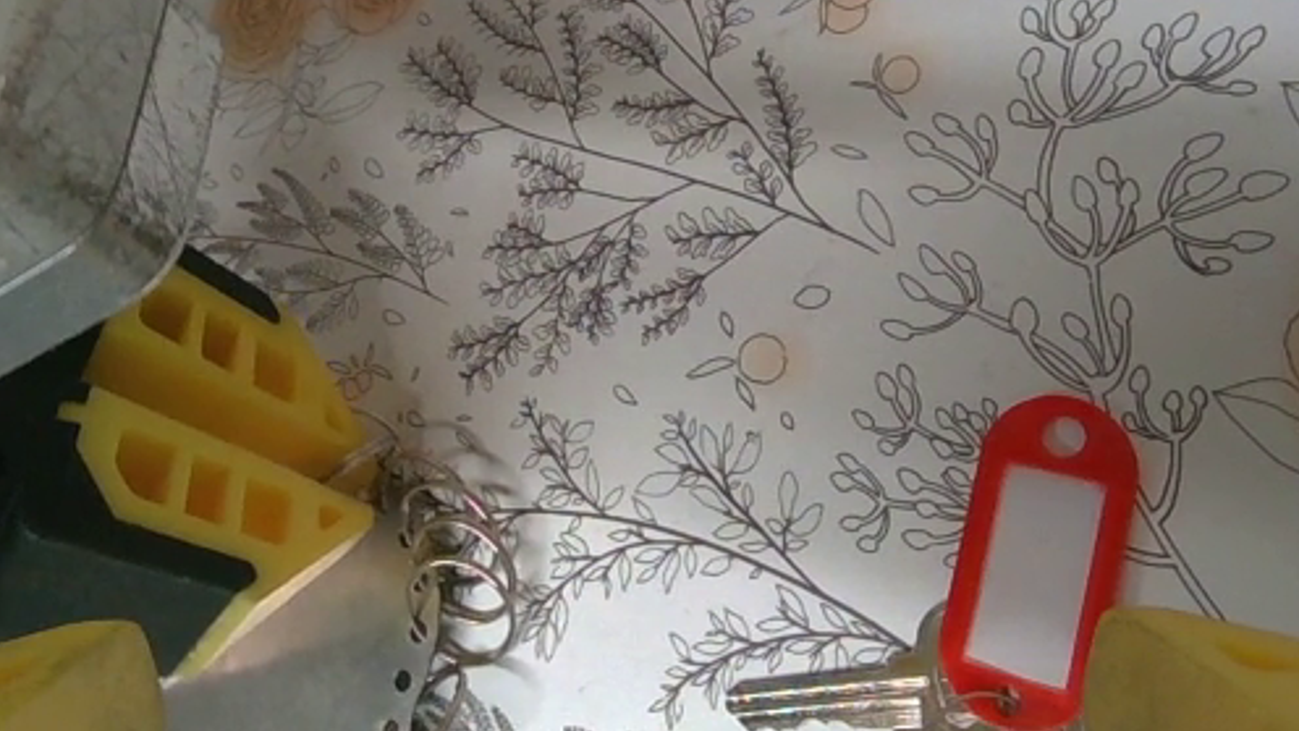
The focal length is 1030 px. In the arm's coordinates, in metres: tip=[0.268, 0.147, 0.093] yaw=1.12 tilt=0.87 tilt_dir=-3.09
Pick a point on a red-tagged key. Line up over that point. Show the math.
Red-tagged key: pixel (1035, 564)
Spot straight below the gripper: (878, 626)
Error right in the picture ≈ 0.025 m
Error up in the picture ≈ 0.009 m
Picture right, in the arm's axes = (cos(yaw), sin(yaw)) = (cos(1.12), sin(1.12)) = (0.436, 0.900)
Picture up, in the arm's axes = (-sin(yaw), cos(yaw)) = (-0.900, 0.436)
Move = error right · picture right + error up · picture up = 0.025 · (0.436, 0.900) + 0.009 · (-0.900, 0.436) = (0.003, 0.026) m
Goal = tip + move = (0.268, 0.147) + (0.003, 0.026) = (0.271, 0.173) m
Length of the move = √(0.003² + 0.026²) = 0.026 m
Lined up already (within 0.02 m)? 0.026 ≥ 0.02, so no
